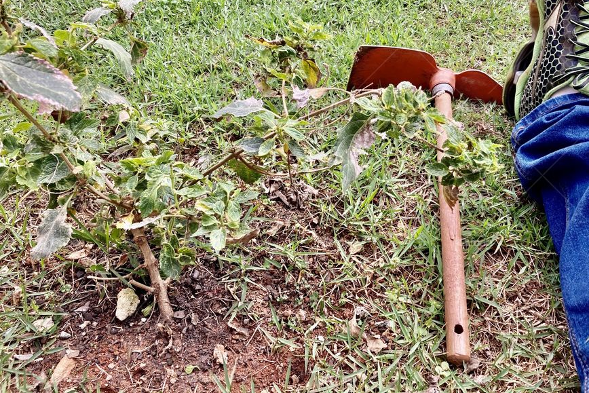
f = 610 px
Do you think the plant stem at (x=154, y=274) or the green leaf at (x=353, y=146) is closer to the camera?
green leaf

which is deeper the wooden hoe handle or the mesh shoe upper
mesh shoe upper

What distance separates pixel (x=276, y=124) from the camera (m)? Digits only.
0.507

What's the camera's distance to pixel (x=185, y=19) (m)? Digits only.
0.931

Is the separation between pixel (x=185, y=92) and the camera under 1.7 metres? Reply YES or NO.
YES

